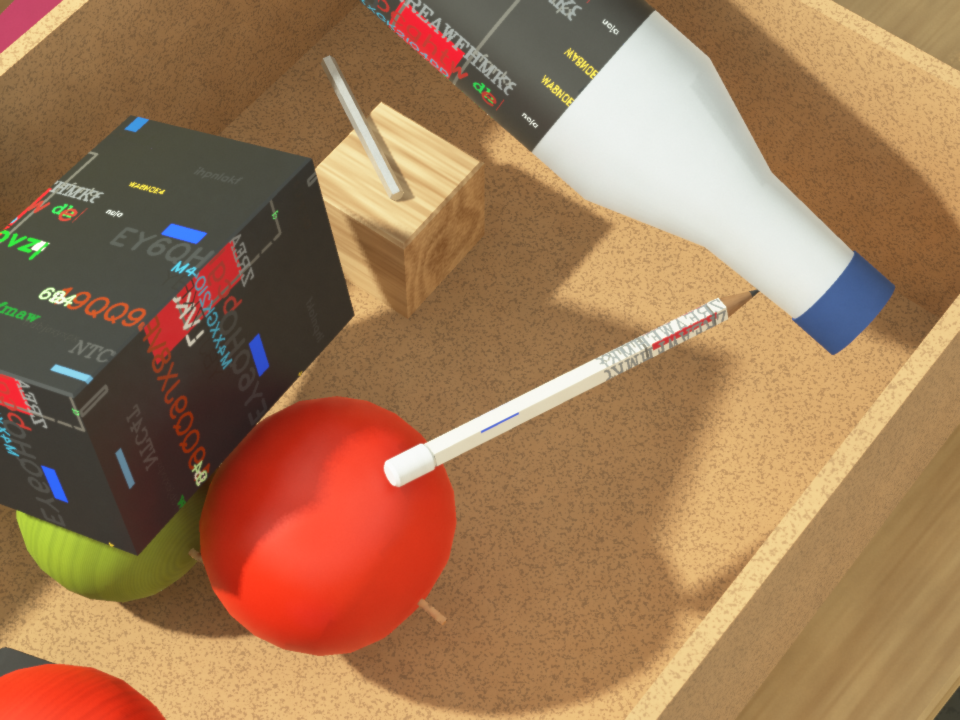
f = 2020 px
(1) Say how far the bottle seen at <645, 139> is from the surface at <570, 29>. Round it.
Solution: 0.04m.
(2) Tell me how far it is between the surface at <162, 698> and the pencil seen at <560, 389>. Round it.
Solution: 0.17m.
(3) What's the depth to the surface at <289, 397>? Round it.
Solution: 0.72m.
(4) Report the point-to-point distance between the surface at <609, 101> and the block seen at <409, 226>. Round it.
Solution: 0.11m.
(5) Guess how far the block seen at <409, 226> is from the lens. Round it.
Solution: 0.70m.
